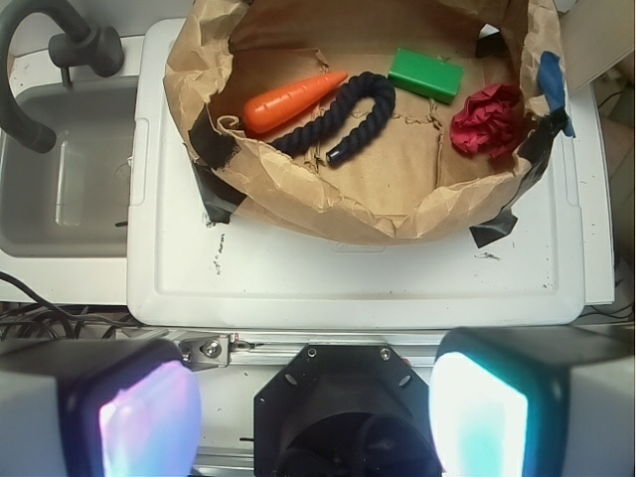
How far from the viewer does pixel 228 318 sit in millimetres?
285

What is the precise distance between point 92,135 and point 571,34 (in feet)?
1.72

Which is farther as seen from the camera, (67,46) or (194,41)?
(67,46)

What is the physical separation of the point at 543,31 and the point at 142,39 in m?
0.36

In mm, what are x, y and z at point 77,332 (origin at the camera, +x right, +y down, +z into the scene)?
(-223, 88, 311)

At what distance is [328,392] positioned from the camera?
23.9 centimetres

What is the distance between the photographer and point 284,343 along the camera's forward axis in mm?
283

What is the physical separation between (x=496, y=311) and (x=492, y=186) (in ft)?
0.52

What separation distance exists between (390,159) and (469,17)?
5.42 inches

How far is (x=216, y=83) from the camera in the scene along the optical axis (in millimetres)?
194

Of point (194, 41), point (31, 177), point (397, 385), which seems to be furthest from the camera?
point (31, 177)

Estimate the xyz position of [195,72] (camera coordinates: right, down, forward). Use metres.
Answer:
(-0.068, -0.109, 0.204)

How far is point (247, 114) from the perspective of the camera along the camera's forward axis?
0.27 metres

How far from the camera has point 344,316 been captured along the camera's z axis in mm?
281

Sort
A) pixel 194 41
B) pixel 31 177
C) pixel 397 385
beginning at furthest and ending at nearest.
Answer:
pixel 31 177 → pixel 397 385 → pixel 194 41

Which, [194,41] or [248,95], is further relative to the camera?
[248,95]

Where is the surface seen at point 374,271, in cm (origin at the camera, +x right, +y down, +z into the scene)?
(6.2, 2.4, 28.3)

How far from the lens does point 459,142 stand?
0.27m

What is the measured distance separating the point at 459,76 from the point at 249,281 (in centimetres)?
25.7

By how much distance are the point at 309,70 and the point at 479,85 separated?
0.15m

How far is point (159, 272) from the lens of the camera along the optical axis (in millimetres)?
292

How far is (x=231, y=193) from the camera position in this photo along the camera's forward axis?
21.4 centimetres

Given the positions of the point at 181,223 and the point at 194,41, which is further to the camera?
the point at 181,223
